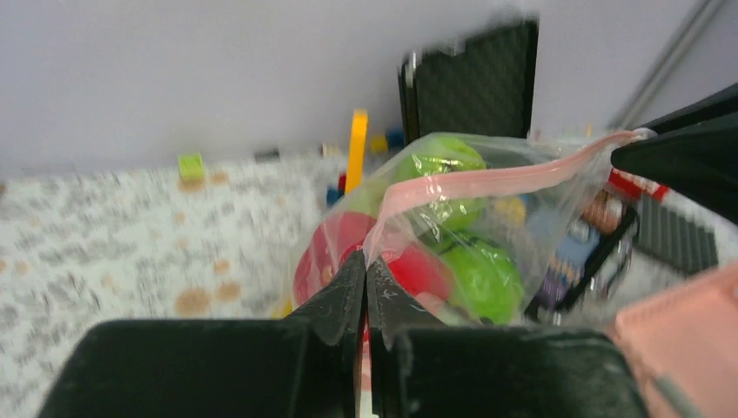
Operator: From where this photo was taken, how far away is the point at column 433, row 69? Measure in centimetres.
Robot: Estimated at 45.1 centimetres.
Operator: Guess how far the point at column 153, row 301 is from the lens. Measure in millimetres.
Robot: The camera is 429 millimetres from the point at column 153, row 301.
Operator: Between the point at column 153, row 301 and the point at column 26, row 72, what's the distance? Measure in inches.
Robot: I get 12.3 inches.
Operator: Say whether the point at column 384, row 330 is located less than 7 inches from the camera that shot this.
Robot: Yes
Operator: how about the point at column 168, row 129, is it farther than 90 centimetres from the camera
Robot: No
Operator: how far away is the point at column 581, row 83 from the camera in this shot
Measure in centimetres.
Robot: I'd estimate 71.7 centimetres.
